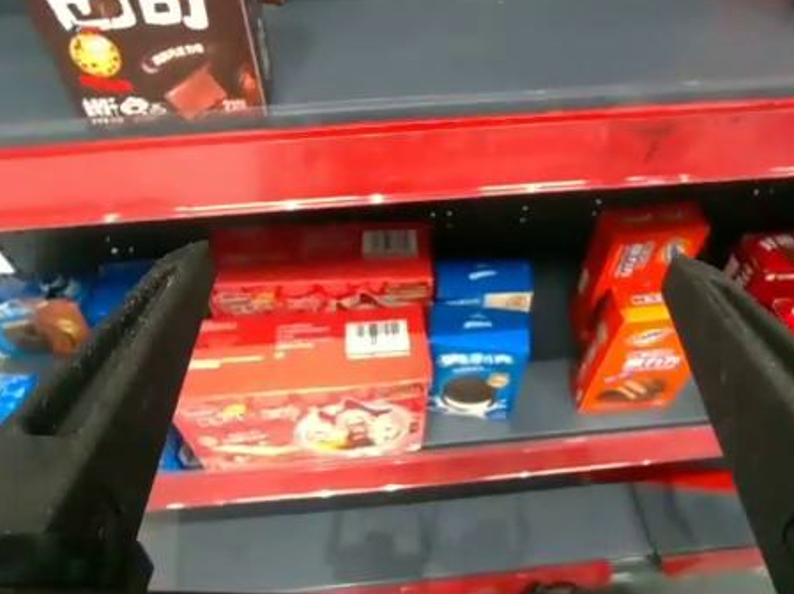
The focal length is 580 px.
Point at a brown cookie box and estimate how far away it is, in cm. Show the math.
Position in the image: (144, 39)
Edge pixels: (50, 49), (262, 49)
Apparent size = 262 − 50 = 212 px
Physical size ≈ 9.3 cm
Distance from the camera = focal length × physical size / apparent size = 580 × 9.3 / 212 = 25.4 cm
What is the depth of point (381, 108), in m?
0.282
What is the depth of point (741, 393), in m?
0.100
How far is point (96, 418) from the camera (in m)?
0.082
